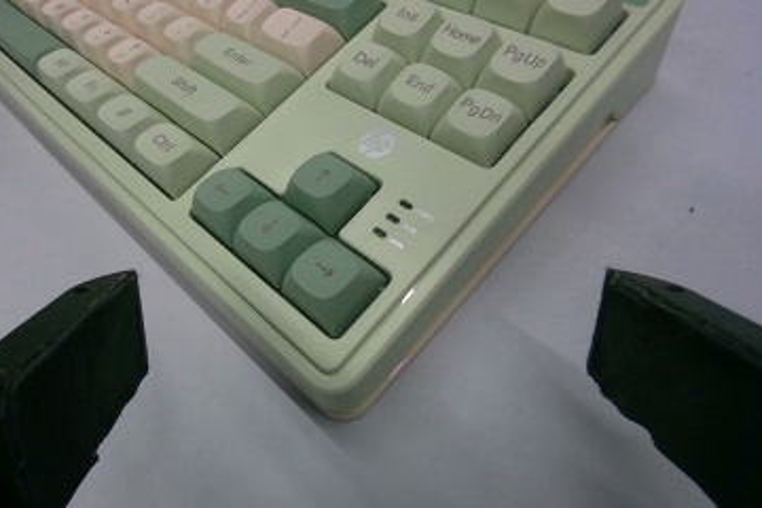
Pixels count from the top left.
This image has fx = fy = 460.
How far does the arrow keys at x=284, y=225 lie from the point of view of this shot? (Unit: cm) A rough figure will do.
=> 11cm
